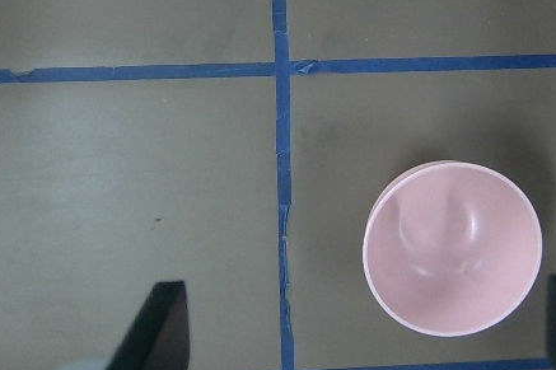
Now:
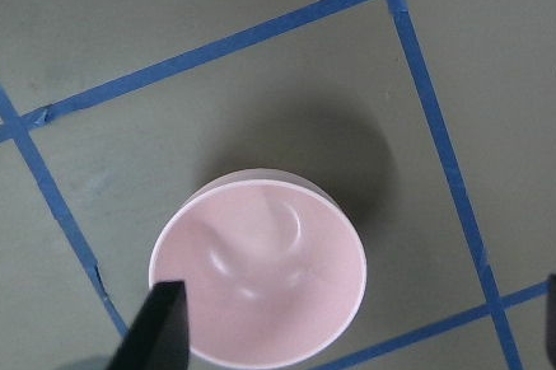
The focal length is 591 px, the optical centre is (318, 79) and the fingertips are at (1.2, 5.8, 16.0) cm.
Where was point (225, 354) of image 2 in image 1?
[394, 309]
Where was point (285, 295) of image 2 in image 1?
[440, 283]
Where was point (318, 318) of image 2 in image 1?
[473, 307]
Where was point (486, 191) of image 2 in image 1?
out of view
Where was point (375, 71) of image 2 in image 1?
out of view
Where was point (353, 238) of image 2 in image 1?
[534, 248]
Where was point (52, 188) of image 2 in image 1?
[286, 128]
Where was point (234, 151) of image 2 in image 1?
[437, 150]
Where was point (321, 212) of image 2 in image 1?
[508, 218]
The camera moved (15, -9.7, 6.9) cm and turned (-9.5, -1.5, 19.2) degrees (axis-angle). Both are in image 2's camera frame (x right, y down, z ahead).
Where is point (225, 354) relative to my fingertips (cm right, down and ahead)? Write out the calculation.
In image 1: (394, 309)
Lens distortion: small
Without the rotation = (394, 309) rotated by (9.5, 1.5, -19.2) degrees = (459, 167)
Shift in x = 459 - 225 = 234 px
Pixels from centre = 459 - 318 = 141 px
Depth = (focal length × move right - pixels from centre × move ahead) / shift = (591 × 15 - 141 × 6.9) / 234 = (8865 - 972.9) / 234 = 7892.1 / 234 = 33.7 cm
Right of the camera = (x - centre x) × depth / focal length = (225 - 318) × 33.7 / 591 = -5.3 cm
Down from the camera = (y - centre y) × depth / focal length = (354 - 79) × 33.7 / 591 = 15.7 cm
From the fingertips = (right, down, depth) - fingertips = (-5.3, 15.7, 33.7) - (1.2, 5.8, 16.0) = (-6.5, 9.9, 17.7) cm
Between the fingers? no
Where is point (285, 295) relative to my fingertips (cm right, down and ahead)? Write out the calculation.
In image 1: (440, 283)
Lens distortion: small
Without the rotation = (440, 283) rotated by (9.5, 1.5, -19.2) degrees = (494, 129)
Shift in x = 494 - 285 = 209 px
Pixels from centre = 494 - 318 = 176 px
Depth = (focal length × move right - pixels from centre × move ahead) / shift = (591 × 15 - 176 × 6.9) / 209 = (8865 - 1214.4) / 209 = 7650.6 / 209 = 36.6 cm
Right of the camera = (x - centre x) × depth / focal length = (285 - 318) × 36.6 / 591 = -2.0 cm
Down from the camera = (y - centre y) × depth / focal length = (295 - 79) × 36.6 / 591 = 13.4 cm
From the fingertips = (right, down, depth) - fingertips = (-2.0, 13.4, 36.6) - (1.2, 5.8, 16.0) = (-3.2, 7.6, 20.6) cm
Between the fingers? no
